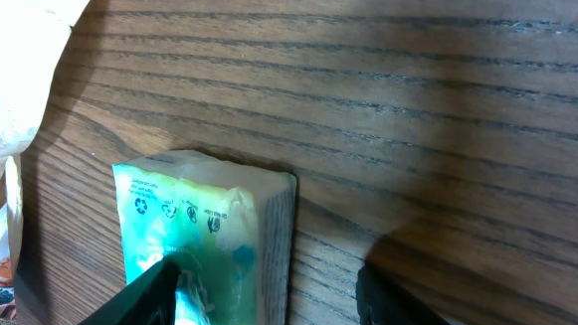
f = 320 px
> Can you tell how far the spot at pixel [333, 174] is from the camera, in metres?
It's roughly 0.094m from the lens.
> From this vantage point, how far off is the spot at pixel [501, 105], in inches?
Around 3.0in.
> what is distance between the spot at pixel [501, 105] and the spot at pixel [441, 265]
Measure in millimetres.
My estimate is 44mm.
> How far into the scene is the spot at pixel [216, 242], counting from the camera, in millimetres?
Its depth is about 82mm.
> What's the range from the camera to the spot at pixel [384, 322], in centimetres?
7.7cm, roughly.
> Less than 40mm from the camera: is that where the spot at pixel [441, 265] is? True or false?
false
